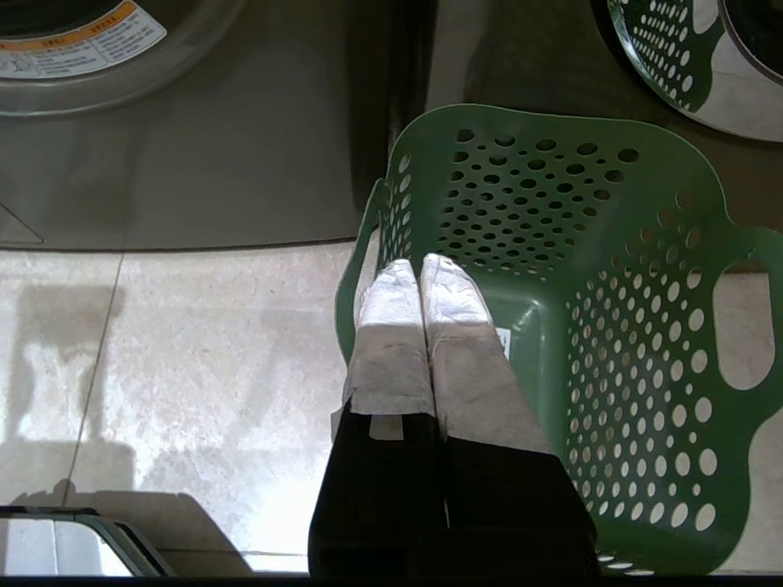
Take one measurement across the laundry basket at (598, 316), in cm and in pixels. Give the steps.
Real size ≈ 34.7 cm
Edge pixels: (391, 152), (753, 438)
Apparent size = √((753 - 391)² + (438 - 152)²) = 461 px
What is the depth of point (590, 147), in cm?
50.4
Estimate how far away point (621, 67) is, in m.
0.42
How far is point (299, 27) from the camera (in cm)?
42.4
